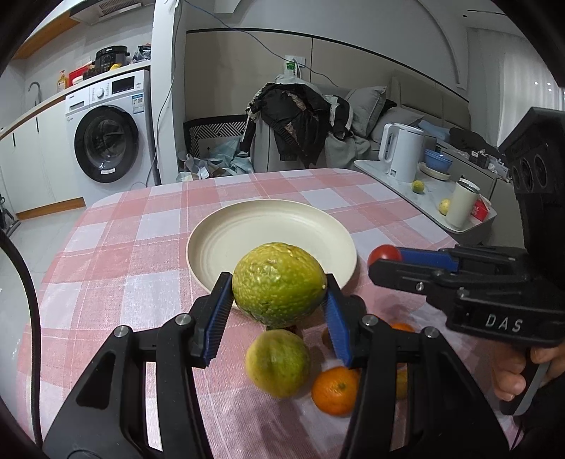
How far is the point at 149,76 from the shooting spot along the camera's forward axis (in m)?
0.838

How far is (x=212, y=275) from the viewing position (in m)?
0.225

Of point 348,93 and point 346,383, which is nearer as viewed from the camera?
point 346,383

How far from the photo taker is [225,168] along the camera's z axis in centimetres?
142.0

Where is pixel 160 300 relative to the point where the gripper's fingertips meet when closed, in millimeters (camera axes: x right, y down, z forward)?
(-123, 49, 65)

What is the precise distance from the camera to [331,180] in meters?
0.468

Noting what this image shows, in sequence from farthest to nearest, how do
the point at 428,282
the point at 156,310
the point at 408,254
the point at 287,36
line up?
the point at 287,36 > the point at 156,310 > the point at 408,254 > the point at 428,282

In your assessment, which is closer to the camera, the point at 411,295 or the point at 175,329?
the point at 175,329

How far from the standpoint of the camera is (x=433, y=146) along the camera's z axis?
1.277m

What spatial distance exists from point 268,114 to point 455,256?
3.303ft

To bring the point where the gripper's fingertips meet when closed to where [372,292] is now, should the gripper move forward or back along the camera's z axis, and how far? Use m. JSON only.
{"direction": "forward", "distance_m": 0.085}

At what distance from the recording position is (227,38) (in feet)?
3.833

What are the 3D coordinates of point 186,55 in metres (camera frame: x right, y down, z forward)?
(-0.674, -1.234, 1.159)

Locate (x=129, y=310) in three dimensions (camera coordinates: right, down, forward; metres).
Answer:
(-0.156, 0.095, 0.176)

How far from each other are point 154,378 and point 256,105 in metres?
1.136

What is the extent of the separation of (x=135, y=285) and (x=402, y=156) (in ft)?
2.872

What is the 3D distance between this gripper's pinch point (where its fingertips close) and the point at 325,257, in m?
0.140

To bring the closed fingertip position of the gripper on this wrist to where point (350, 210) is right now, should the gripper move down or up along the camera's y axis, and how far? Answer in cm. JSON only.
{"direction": "up", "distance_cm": 5.4}

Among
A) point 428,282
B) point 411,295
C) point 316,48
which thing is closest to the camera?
point 428,282

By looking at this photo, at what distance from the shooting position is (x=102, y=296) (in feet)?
0.597

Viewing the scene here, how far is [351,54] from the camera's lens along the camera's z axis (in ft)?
4.684

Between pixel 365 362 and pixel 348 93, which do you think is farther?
pixel 348 93

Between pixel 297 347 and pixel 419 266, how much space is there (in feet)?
0.309

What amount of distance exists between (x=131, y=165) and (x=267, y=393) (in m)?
1.276

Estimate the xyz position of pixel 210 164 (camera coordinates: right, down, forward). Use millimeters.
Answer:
(-436, -373, 1345)

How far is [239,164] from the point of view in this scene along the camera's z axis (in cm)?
150.8

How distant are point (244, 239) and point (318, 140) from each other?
2.974 ft
